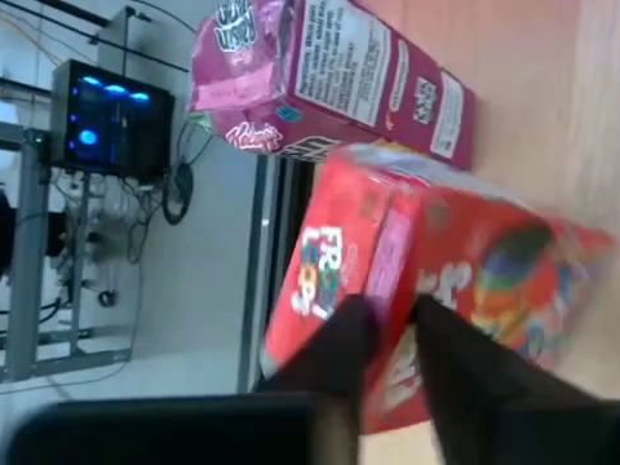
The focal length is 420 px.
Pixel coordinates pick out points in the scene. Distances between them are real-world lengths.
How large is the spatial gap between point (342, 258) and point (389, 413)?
4.0 cm

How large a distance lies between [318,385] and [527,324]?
0.099 metres

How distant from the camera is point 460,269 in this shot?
0.097 metres

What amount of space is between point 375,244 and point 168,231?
183.8cm

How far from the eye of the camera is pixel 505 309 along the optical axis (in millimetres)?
119

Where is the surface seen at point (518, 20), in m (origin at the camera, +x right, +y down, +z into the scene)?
(0.089, -0.091, 0.171)

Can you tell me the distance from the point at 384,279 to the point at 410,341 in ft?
0.061

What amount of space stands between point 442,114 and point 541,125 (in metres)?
0.041

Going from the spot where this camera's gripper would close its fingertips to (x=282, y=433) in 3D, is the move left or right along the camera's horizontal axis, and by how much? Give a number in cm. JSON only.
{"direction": "left", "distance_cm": 2.3}

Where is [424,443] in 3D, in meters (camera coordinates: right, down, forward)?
(0.057, 0.106, 0.202)

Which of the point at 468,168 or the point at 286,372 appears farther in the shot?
the point at 468,168

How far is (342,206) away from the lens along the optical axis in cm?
9.8

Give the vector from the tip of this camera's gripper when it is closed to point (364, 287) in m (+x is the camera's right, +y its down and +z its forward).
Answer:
(-0.009, -0.008, -0.017)

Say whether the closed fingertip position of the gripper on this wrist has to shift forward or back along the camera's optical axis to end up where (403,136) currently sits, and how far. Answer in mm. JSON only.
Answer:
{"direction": "forward", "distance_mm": 64}

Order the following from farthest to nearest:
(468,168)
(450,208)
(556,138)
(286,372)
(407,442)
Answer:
1. (407,442)
2. (468,168)
3. (556,138)
4. (450,208)
5. (286,372)

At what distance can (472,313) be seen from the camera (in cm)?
10.8

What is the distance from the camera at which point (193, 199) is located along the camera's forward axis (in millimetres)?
1721

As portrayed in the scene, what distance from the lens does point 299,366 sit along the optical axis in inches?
2.69

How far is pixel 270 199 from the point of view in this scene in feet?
0.904

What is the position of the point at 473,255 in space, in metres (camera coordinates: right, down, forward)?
(0.040, 0.006, 0.098)

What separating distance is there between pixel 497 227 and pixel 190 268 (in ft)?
5.633

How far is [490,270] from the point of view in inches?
4.15

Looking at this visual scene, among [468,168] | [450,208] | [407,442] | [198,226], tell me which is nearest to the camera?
[450,208]

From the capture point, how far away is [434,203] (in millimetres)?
87

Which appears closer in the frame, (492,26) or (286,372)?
(286,372)

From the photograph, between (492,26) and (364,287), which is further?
(492,26)

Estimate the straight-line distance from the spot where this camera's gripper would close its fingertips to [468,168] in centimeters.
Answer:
10.5
